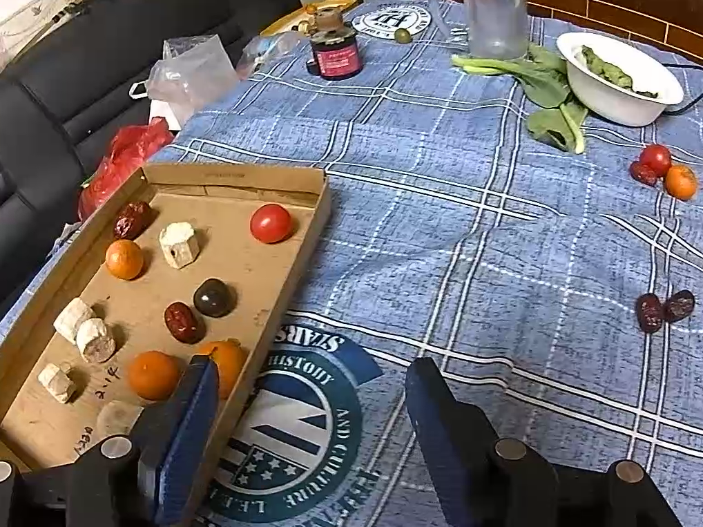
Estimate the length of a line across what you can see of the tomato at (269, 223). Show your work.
Real size ~ 3.2 cm
Opposite edges: (250, 223), (292, 223)
Apparent size = 292 - 250 = 42 px
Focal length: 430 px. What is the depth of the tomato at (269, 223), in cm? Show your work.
Distance from the camera = focal length * real size / apparent size = 430 * 3.2 / 42 = 32.8 cm
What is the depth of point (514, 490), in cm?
6.2
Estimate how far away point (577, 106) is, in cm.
36.3
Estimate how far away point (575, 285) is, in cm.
24.8
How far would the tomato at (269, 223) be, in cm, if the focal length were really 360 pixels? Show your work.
Distance from the camera = focal length * real size / apparent size = 360 * 3.2 / 42 = 27.4 cm
